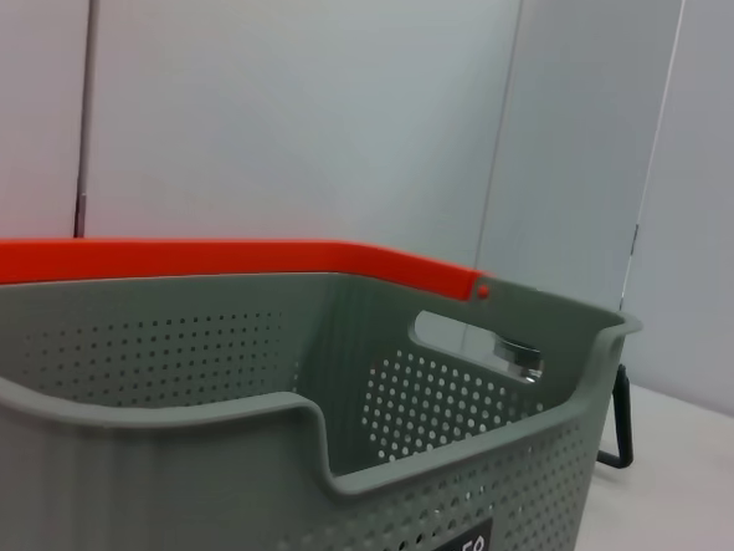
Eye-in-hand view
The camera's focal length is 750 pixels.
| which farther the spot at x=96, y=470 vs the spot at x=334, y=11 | the spot at x=334, y=11 |
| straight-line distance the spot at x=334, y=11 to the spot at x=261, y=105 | 3.7 inches |
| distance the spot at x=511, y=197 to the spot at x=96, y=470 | 24.4 inches |
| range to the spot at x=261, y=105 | 21.0 inches |
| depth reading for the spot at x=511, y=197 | 30.5 inches |
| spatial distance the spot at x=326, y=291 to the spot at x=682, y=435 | 19.5 inches |
